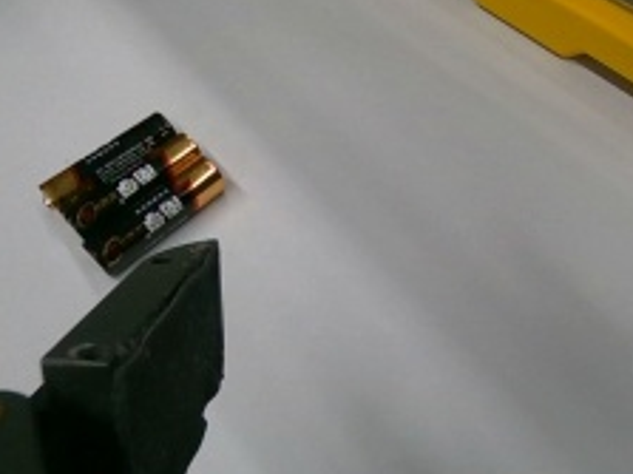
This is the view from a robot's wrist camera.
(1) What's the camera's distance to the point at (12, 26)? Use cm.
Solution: around 29.0 centimetres
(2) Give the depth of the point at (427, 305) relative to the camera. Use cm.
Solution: around 18.6 centimetres
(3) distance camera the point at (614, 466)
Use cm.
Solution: around 15.4 centimetres
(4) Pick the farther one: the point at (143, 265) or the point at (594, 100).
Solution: the point at (594, 100)
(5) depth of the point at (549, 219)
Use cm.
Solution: around 19.8 centimetres
